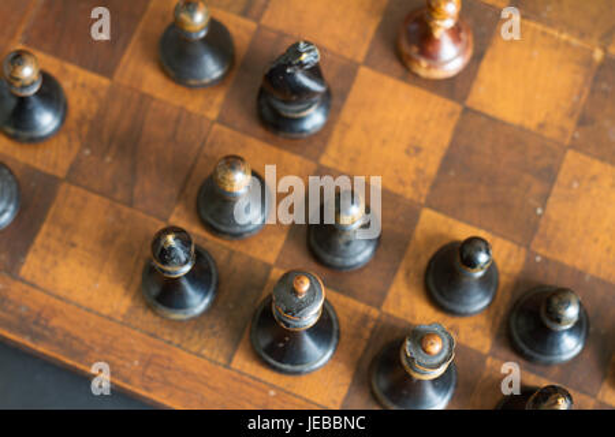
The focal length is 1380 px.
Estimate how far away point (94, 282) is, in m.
0.562
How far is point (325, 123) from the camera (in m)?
0.579
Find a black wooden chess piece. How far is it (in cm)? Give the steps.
Position in the image: (295, 325)
Opposite edges: (290, 373), (301, 272)
Apparent size = sqrt((301 - 290)^2 + (373 - 272)^2) = 102 px
Physical size ≈ 4.0 cm
Distance = focal length * physical size / apparent size = 1380 * 4.0 / 102 = 54.1 cm
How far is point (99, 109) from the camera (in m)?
0.582
